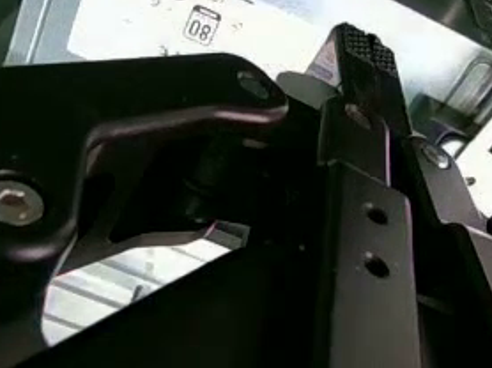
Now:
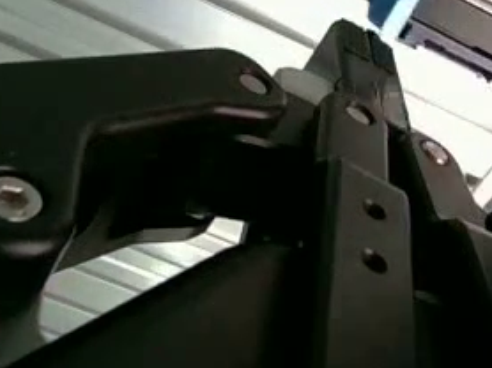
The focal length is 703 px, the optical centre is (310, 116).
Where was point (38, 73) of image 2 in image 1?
on the gripper
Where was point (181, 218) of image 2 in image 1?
on the gripper
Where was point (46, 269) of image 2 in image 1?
on the gripper
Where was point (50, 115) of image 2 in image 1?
on the gripper
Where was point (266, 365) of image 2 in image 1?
on the gripper
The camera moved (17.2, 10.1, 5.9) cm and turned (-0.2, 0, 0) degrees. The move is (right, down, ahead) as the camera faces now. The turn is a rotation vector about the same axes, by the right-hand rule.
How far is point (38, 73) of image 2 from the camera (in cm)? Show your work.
Same point in image 1: it moves with the camera, so can't triangulate
Depth by eye ≈ 9.0 cm
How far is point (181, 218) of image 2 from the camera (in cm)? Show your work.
Same point in image 1: it moves with the camera, so can't triangulate
Depth by eye ≈ 10.8 cm
